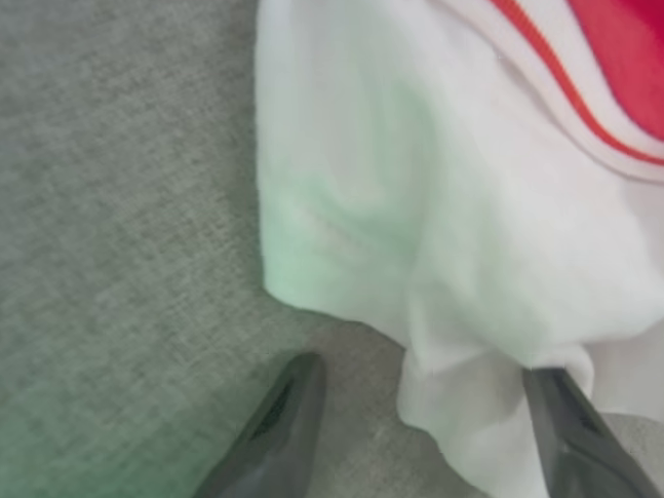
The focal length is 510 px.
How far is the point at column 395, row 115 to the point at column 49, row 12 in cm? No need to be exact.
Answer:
5cm
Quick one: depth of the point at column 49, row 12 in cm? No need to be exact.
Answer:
8cm
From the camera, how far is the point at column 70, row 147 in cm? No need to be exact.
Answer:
8cm
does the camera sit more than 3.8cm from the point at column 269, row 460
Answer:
yes
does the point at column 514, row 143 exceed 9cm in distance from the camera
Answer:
no
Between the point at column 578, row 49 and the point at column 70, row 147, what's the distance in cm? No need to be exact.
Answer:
8cm
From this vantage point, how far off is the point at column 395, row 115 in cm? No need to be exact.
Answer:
8cm
